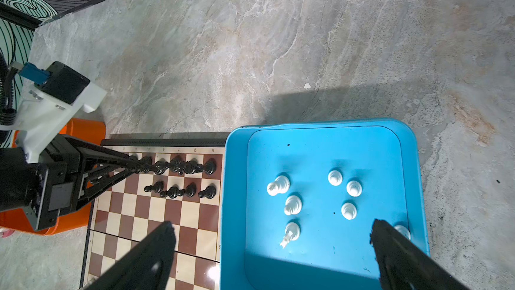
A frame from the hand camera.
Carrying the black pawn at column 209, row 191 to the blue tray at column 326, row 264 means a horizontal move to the right in the frame.
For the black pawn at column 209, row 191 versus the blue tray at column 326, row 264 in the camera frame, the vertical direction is up.
